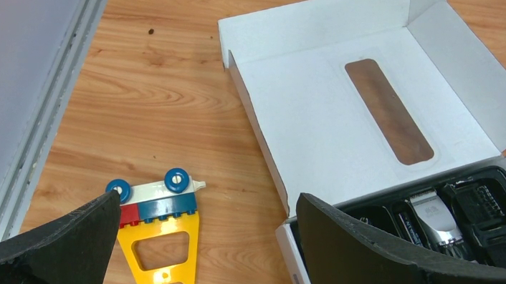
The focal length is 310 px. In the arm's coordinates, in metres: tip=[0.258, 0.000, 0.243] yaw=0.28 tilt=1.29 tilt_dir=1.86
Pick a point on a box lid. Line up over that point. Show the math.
Box lid: pixel (291, 45)
Going straight down, the gripper lands at: (211, 254)
Error right in the picture ~ 0.102 m
Error up in the picture ~ 0.256 m
Picture right, in the arm's axes = (cos(yaw), sin(yaw)) = (cos(0.28), sin(0.28)) = (0.961, 0.276)
Picture up, in the arm's axes = (-sin(yaw), cos(yaw)) = (-0.276, 0.961)
Move = error right * picture right + error up * picture up = 0.102 * (0.961, 0.276) + 0.256 * (-0.276, 0.961) = (0.027, 0.274) m
New position = tip + move = (0.258, 0.000) + (0.027, 0.274) = (0.285, 0.274) m
Length of the move = sqrt(0.027**2 + 0.274**2) = 0.275 m
Lined up to begin with (within 0.02 m)? 0.275 >= 0.02, so no
